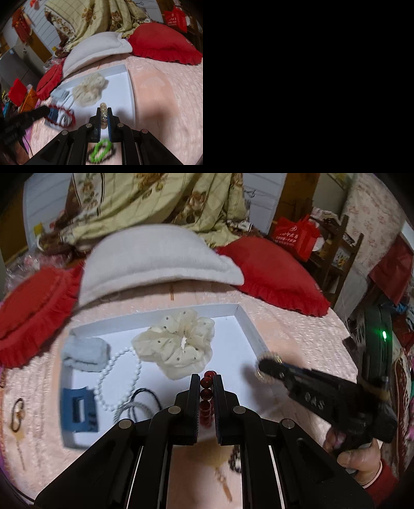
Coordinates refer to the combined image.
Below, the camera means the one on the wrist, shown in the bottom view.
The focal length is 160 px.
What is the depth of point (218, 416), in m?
0.08
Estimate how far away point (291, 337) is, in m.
0.32
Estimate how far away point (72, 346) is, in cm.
17.5
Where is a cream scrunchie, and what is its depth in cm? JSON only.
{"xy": [178, 342], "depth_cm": 23.2}
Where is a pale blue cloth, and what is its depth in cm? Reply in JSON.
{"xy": [85, 353], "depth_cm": 18.5}
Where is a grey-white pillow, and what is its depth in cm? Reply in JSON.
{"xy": [155, 260], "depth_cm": 27.8}
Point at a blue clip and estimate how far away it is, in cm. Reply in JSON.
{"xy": [80, 411], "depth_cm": 16.4}
